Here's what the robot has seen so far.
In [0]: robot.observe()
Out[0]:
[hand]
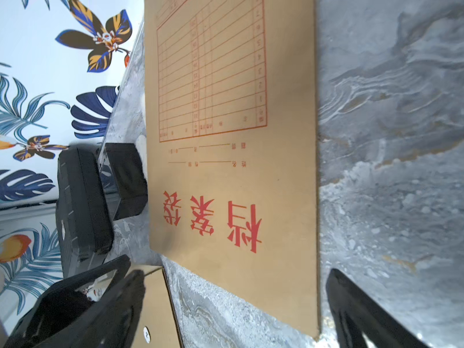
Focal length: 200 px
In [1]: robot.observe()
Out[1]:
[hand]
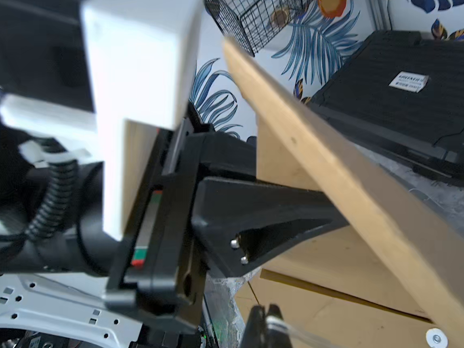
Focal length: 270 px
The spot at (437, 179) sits 41.8 cm from the camera.
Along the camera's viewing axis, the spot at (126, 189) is 10.9 cm out.
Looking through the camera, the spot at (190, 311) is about 13.6 cm away.
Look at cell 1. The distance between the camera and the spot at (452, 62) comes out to 44.8 cm.
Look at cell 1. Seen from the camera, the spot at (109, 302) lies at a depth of 11.4 cm.
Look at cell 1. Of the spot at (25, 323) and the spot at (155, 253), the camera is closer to the spot at (155, 253).
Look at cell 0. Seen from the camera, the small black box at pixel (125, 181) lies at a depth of 30.7 cm.
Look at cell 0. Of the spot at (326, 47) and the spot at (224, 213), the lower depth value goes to the spot at (326, 47).
